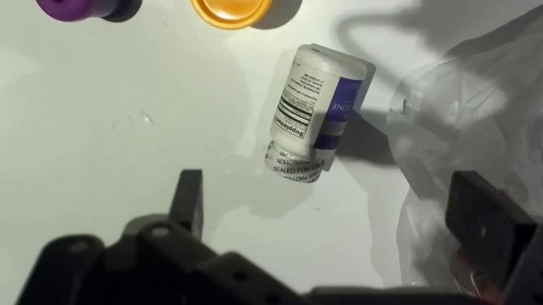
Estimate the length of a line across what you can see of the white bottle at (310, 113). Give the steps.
Actual size ≈ 4.5 cm
Endpoints: (278, 102), (345, 126)
Size in the image = sqrt((345 - 278)^2 + (126 - 102)^2) = 71 px
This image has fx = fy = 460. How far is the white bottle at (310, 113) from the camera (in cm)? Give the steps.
Distance = focal length * actual size / size in the image = 460 * 4.5 / 71 = 29.2 cm
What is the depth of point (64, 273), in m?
0.098
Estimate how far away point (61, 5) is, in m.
0.295
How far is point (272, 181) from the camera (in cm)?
35.8
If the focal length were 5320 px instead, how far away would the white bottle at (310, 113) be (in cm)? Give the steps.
Distance = focal length * actual size / size in the image = 5320 * 4.5 / 71 = 337.2 cm
